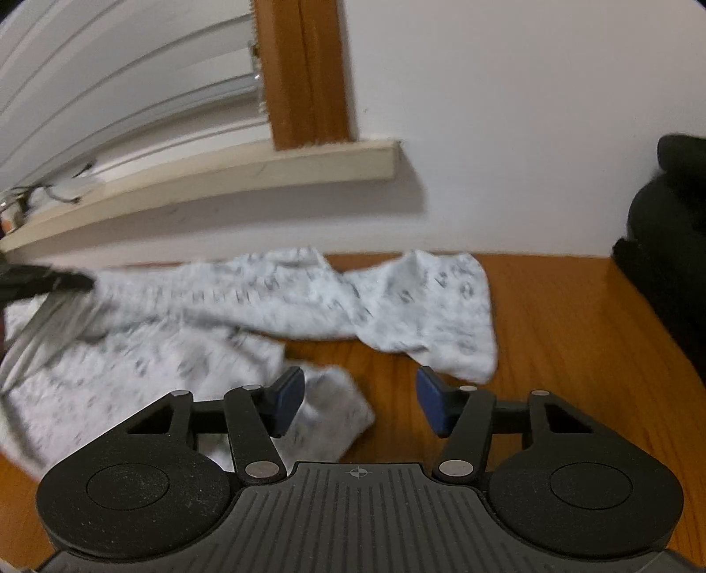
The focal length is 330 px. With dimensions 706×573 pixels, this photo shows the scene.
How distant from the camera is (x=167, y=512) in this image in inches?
1.55

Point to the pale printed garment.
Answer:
(247, 309)

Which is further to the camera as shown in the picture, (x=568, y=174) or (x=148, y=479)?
(x=568, y=174)

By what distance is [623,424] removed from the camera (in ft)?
0.404

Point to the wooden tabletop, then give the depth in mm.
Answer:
(552, 318), 212 mm

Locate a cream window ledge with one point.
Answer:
(247,176)

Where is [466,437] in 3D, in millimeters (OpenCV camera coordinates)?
(25, 33, 68)

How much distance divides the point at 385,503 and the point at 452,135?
0.946 feet

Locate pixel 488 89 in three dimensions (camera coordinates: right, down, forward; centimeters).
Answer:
(11.3, -17.9, 23.4)

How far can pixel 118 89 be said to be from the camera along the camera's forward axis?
0.306 meters

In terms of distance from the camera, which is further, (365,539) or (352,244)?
(352,244)

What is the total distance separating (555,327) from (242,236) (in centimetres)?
31.4

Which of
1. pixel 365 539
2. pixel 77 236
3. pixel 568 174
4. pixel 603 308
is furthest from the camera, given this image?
pixel 77 236

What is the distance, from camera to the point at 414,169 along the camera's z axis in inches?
11.20

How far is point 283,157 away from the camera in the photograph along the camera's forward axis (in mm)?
251

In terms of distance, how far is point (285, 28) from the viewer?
0.204 metres

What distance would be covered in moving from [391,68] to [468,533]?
0.296 meters

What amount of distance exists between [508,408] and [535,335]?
0.139 m

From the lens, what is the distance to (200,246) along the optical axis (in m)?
0.352

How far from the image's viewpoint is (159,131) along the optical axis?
1.184 ft
